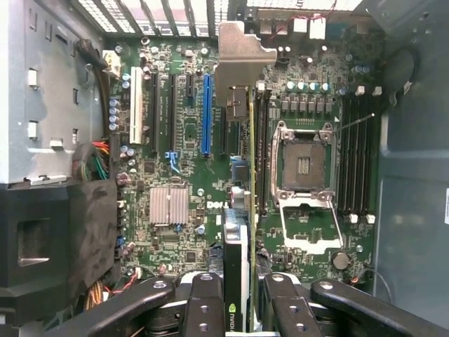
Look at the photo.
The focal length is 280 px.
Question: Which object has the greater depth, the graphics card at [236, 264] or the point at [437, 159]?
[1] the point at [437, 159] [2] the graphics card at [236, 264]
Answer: 1

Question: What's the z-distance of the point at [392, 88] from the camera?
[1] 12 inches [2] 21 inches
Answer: 1

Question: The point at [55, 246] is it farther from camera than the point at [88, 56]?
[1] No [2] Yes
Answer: 1

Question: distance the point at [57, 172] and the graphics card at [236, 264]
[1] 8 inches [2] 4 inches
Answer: 1

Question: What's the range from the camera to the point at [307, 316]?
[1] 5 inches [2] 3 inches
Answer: 2

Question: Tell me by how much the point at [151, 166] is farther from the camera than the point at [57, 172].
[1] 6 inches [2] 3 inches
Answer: 2

